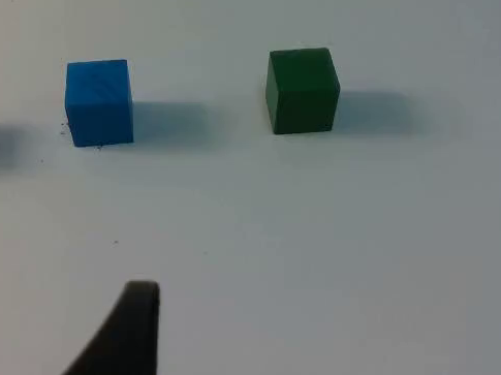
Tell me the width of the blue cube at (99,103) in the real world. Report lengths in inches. about 2.0 inches
